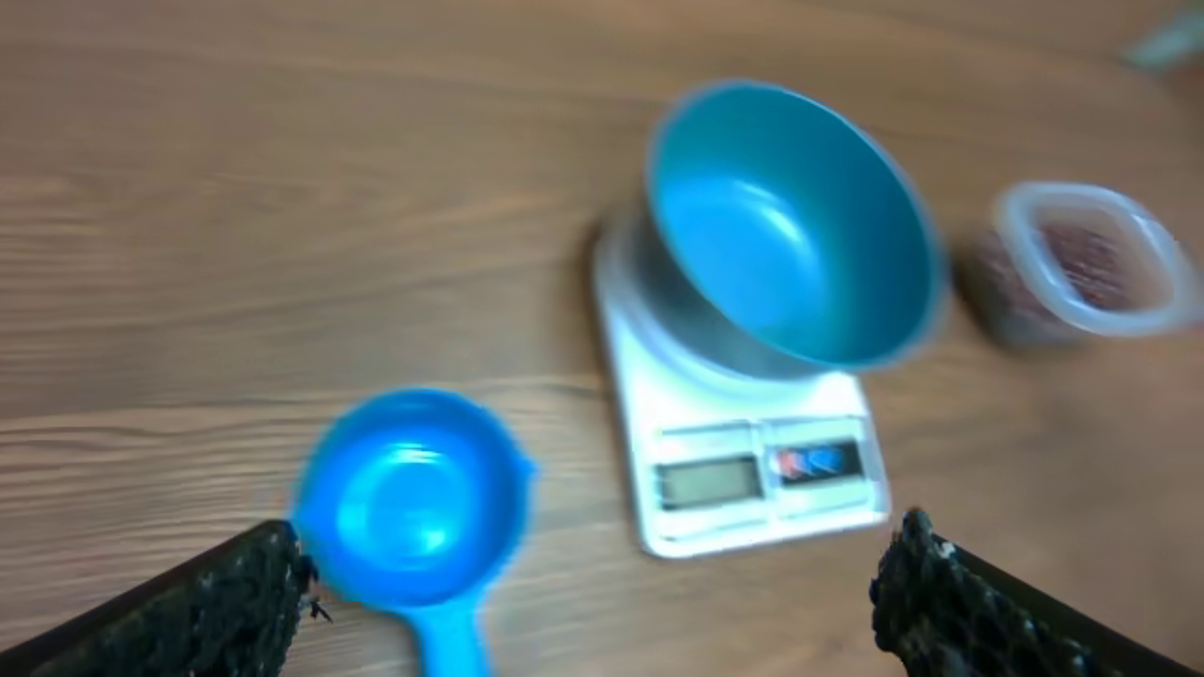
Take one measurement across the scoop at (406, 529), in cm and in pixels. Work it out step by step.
Physical size ≈ 8.8 cm
Edges: (385, 612), (442, 391)
Size in the image = √((442 - 385)² + (612 - 391)²) = 228 px
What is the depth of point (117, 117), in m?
0.31
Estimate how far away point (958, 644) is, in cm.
8.0
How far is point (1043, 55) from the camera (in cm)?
72.2
